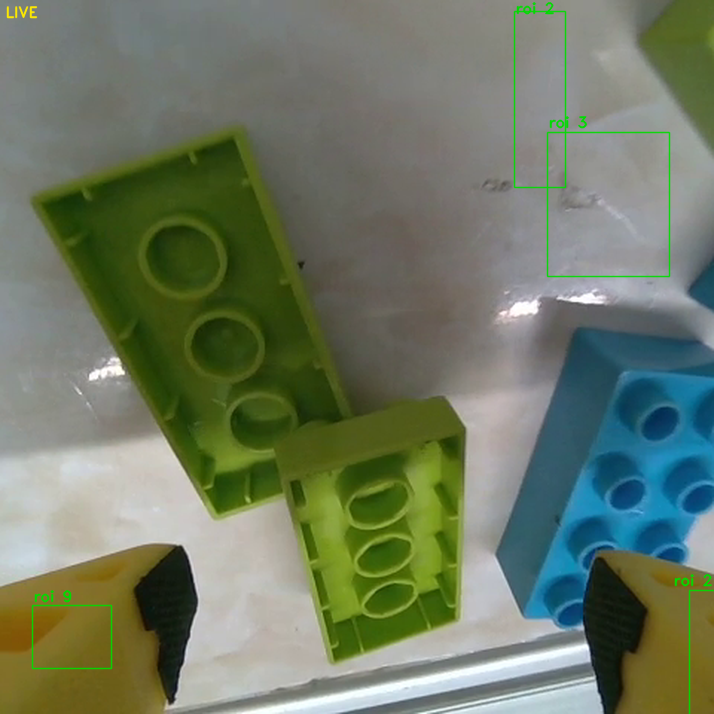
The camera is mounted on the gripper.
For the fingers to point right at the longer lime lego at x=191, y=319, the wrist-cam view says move up.
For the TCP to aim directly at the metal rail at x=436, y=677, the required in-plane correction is 0.014m to the right and 0.077m down.
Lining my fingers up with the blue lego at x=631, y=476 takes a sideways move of 0.046m to the right.
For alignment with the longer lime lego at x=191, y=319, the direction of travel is left.
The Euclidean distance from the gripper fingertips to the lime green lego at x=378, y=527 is 0.013m.
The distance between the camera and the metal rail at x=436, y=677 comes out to 0.161m.
